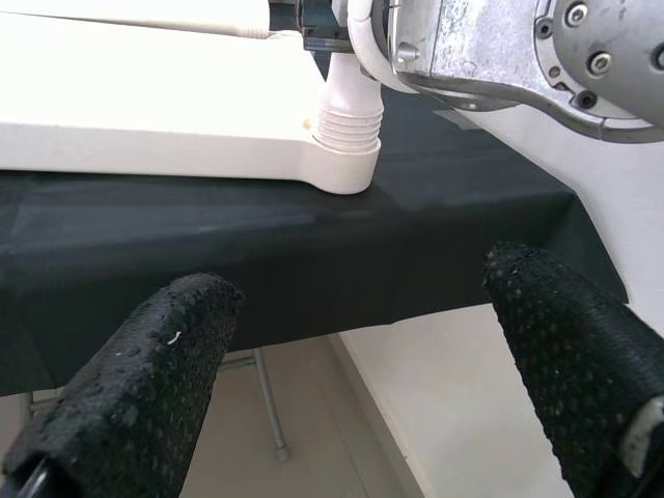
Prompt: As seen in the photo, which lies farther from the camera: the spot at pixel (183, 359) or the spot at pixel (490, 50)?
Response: The spot at pixel (490, 50).

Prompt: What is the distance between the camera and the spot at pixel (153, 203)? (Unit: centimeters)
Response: 26.1 cm.

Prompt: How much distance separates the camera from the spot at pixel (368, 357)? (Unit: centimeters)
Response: 79.8 cm.

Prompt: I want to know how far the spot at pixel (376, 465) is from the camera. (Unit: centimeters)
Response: 82.9 cm.

